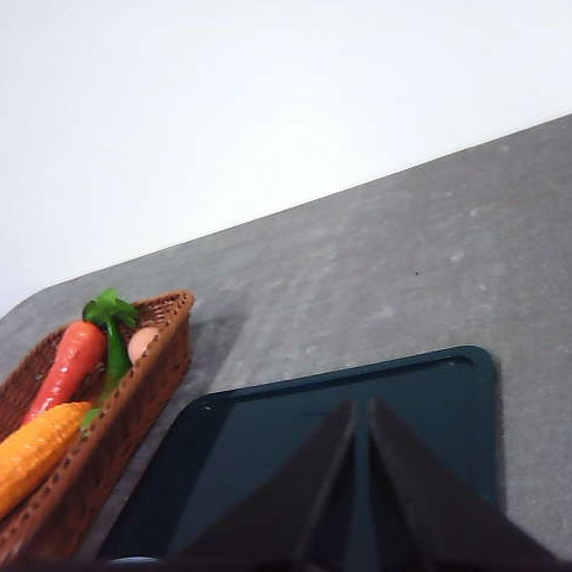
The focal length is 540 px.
How far to the side of the end effector does the black tray at pixel 443,393 lie?
5.6cm to the right

In which lateral direction, left or right, does the corn at pixel 22,460 sit relative to the gripper?
Left

how much further forward from the fingertips to the black tray at pixel 443,393
Approx. 20.0cm

how far is the corn at pixel 22,460 in front of gripper along the direction its pointing
Approx. 24.6cm

